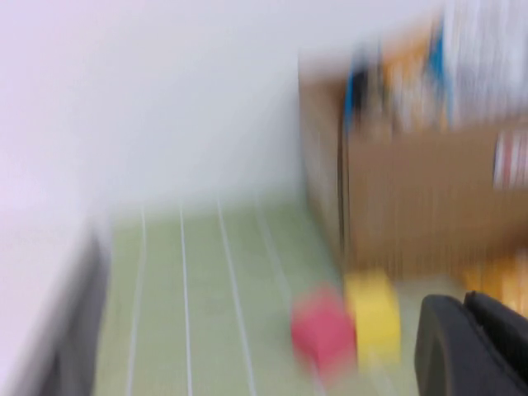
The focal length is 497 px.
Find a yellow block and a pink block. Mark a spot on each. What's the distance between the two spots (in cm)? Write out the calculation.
Yellow block: pixel (373, 314), depth ≈ 40.5 cm
Pink block: pixel (323, 331), depth ≈ 39.3 cm
Difference across the image ≈ 4.3 cm
Depth difference = 40.5 − 39.3 = 1.2 cm
Straight-line distance = √(difference across the image² + depth difference²) = √(4.3² + 1.2²) = 4.5 cm
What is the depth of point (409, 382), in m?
0.39
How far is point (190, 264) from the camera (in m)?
0.57
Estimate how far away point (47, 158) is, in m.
0.65
